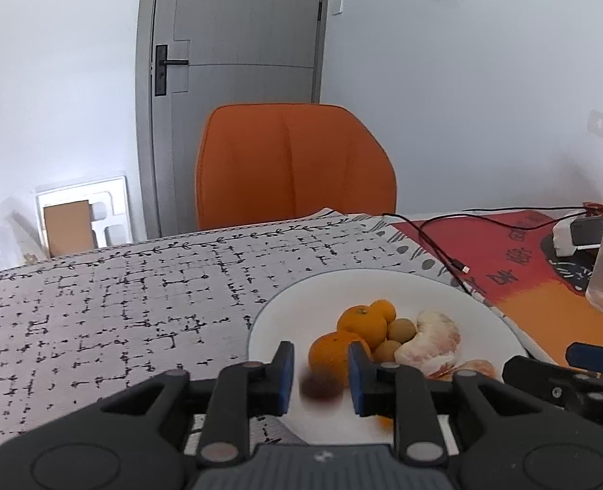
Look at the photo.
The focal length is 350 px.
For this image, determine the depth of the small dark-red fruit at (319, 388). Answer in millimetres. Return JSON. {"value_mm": 218}
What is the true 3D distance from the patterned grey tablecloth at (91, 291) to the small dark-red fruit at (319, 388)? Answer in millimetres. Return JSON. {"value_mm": 259}
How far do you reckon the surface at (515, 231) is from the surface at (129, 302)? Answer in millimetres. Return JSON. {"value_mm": 608}
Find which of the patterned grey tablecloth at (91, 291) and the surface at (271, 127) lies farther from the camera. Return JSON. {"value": "surface at (271, 127)"}
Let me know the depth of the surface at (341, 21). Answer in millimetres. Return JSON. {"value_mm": 1348}
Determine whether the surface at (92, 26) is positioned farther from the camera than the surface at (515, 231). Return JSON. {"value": true}
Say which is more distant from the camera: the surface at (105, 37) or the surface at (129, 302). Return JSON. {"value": "surface at (105, 37)"}
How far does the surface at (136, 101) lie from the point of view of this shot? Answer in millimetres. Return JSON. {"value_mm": 1299}
